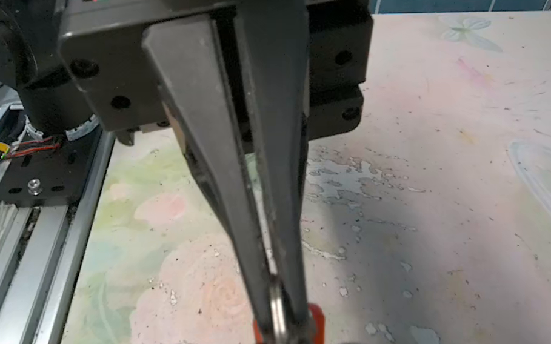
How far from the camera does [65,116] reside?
0.378 metres

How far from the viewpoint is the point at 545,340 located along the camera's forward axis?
302 millimetres

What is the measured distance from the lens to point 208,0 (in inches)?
4.57

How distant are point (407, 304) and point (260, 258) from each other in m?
0.254

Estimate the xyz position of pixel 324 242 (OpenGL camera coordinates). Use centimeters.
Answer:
(4.1, -5.4, -34.8)

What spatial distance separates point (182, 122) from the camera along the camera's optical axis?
102mm

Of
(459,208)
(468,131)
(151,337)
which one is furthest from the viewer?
(468,131)

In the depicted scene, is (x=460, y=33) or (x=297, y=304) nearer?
(x=297, y=304)

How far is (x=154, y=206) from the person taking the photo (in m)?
0.368

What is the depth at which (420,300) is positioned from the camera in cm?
31.9

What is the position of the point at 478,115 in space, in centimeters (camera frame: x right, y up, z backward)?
(23.7, 6.3, -47.4)

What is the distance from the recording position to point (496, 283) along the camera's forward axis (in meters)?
0.330

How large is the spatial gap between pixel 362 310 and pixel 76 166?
275mm

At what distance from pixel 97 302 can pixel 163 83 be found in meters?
0.254

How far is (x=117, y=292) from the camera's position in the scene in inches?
12.41

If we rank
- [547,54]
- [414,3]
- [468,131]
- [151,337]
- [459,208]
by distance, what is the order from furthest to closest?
[414,3] → [547,54] → [468,131] → [459,208] → [151,337]

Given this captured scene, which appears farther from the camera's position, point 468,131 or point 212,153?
point 468,131

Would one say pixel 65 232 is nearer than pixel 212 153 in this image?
No

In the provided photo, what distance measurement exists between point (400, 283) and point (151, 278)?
0.191 meters

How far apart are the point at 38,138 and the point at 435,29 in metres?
0.551

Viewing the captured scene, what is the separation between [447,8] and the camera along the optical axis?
72.0cm

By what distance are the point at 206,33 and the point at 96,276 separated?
0.882ft

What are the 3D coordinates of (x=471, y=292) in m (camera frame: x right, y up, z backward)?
(0.151, -0.085, -0.325)
